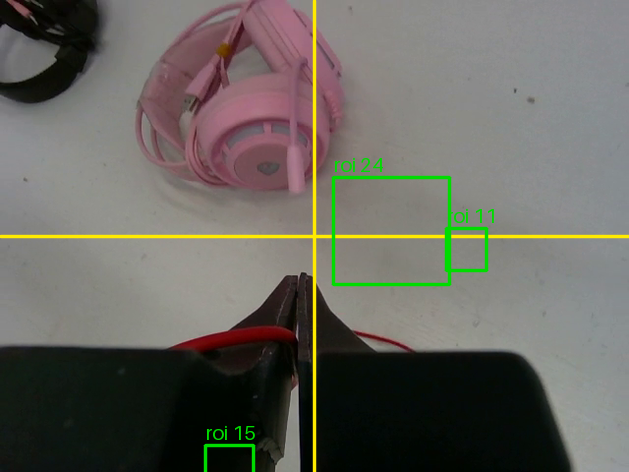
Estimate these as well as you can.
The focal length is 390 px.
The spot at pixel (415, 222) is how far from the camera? 319 mm
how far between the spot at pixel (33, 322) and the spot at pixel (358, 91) 390 mm
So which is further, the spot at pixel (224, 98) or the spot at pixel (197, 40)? the spot at pixel (197, 40)
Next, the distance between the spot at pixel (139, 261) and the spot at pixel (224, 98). 187 mm
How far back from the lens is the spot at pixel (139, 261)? 370 mm
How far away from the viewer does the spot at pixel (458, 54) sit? 358 mm
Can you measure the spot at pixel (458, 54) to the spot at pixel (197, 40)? 250 mm
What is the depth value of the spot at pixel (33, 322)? 376 mm
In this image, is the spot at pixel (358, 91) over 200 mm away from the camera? yes
